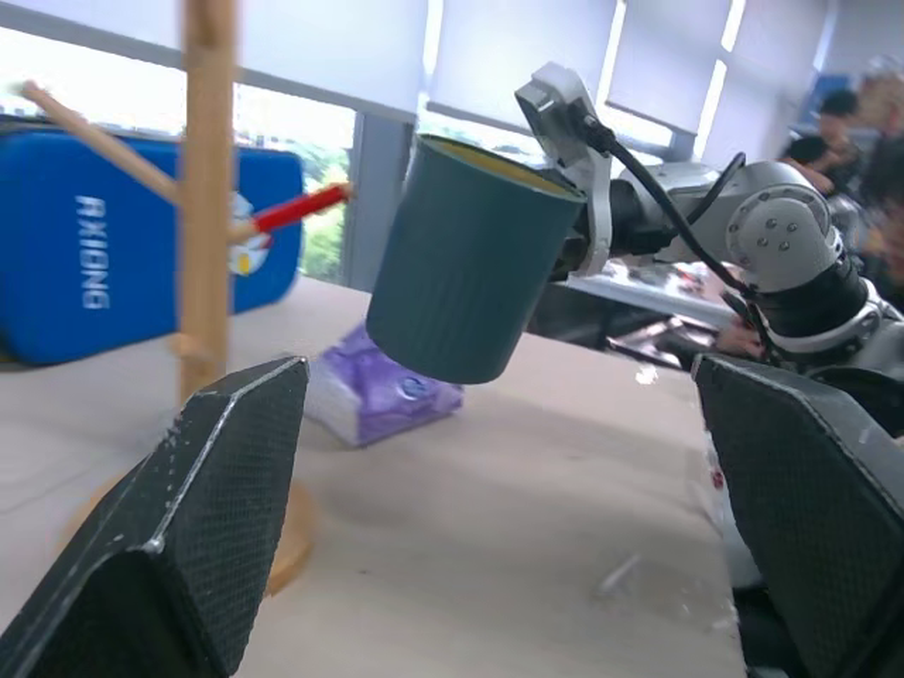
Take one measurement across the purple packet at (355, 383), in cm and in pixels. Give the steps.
Real span ≈ 9.4 cm
Opposite edges: (316, 356), (419, 426)
Span in the image = √((419 − 316)² + (426 − 356)²) = 125 px
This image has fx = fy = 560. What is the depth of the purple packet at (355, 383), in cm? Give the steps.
Depth = focal length × real span / span in the image = 560 × 9.4 / 125 = 42.1 cm
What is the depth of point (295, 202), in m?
0.247
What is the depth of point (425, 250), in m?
0.257
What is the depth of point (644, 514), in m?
0.372
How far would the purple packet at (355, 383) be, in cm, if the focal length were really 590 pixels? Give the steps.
Depth = focal length × real span / span in the image = 590 × 9.4 / 125 = 44.4 cm
